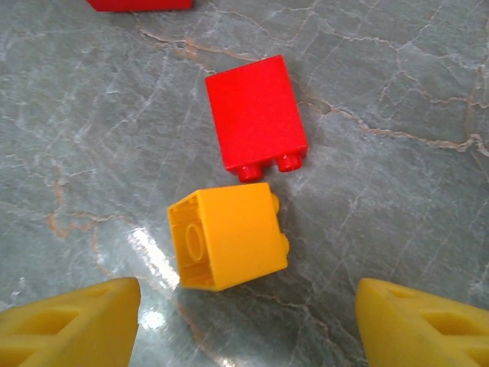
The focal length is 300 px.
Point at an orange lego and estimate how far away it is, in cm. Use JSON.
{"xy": [230, 242], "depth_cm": 9.5}
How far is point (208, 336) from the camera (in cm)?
11.8
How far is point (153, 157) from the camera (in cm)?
13.2
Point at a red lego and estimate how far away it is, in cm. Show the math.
Position in the image: (257, 118)
Opposite edges: (241, 66), (268, 164)
Span in pixels = √((268 − 241)² + (164 − 66)²) = 102 px
True span ≈ 3.9 cm
Depth = focal length × true span / span in pixels = 300 × 3.9 / 102 = 11.5 cm
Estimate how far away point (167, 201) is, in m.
0.13
